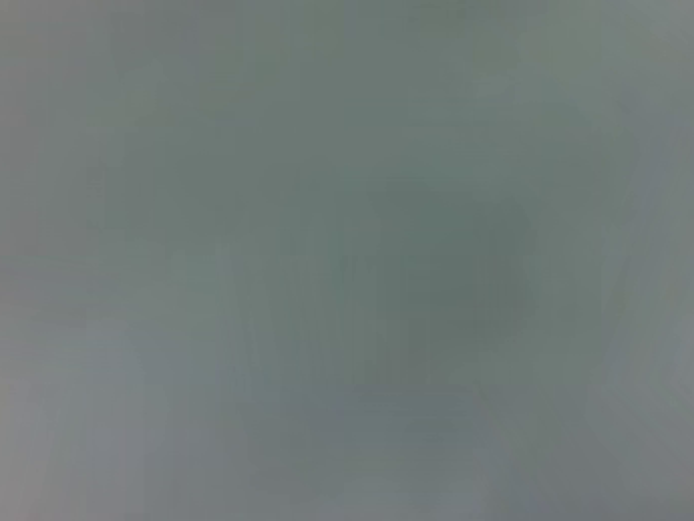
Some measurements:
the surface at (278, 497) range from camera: 22 centimeters
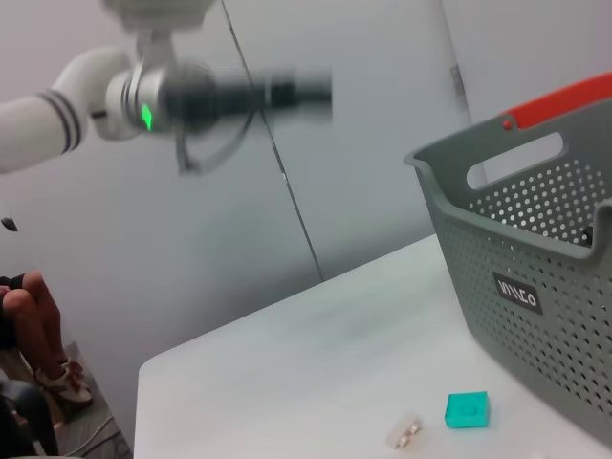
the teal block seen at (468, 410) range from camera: 48 centimeters
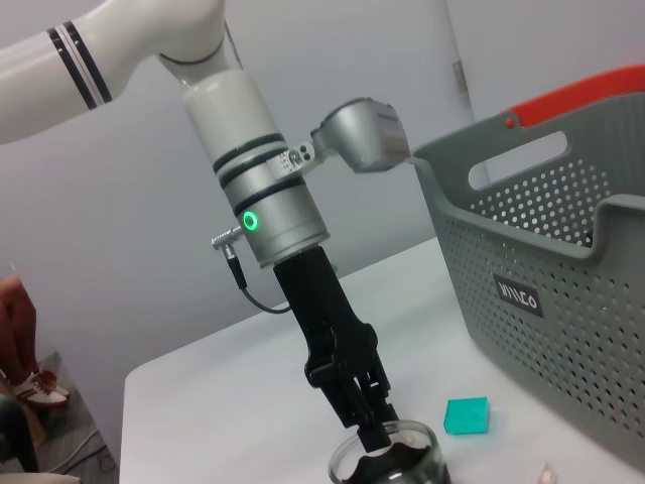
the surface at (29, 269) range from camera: 89 centimeters
